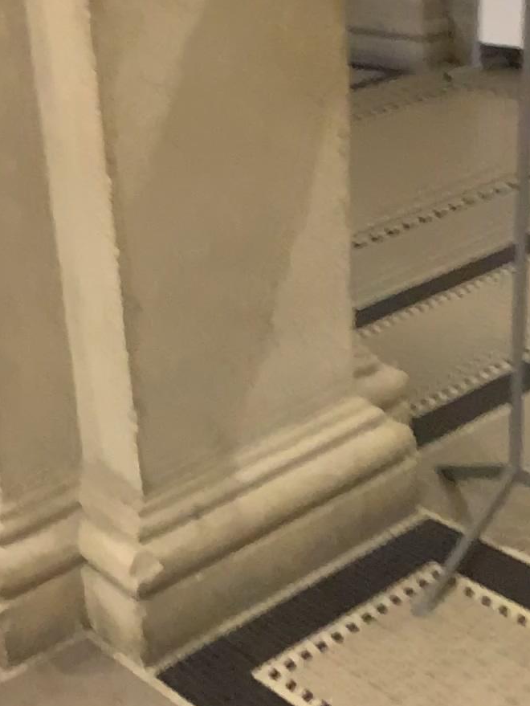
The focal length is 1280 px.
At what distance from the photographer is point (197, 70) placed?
207 cm

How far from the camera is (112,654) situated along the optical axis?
228cm

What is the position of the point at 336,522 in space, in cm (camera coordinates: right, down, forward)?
(14, 33, 252)

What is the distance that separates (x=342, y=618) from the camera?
238cm

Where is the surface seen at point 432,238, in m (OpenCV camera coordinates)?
(0.54, -0.37, 4.22)

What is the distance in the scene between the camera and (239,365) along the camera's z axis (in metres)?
2.32

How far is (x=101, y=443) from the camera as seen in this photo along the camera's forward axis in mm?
2234

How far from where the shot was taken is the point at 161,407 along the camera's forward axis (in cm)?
222

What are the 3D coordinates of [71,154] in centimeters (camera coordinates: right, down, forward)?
(-31, -32, 205)

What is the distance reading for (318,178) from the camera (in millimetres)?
2315

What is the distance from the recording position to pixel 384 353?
342 centimetres

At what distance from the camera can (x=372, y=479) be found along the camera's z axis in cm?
258
